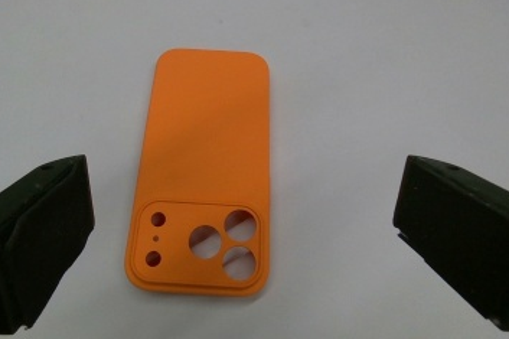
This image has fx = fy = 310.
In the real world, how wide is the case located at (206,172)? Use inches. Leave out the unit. 2.9
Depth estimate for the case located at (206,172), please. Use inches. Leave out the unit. 7.1
